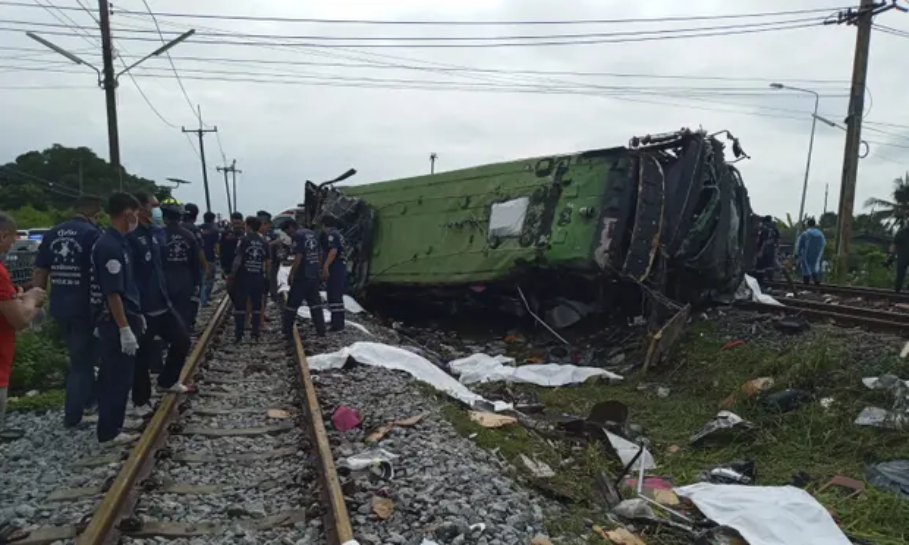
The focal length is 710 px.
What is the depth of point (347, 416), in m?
5.289
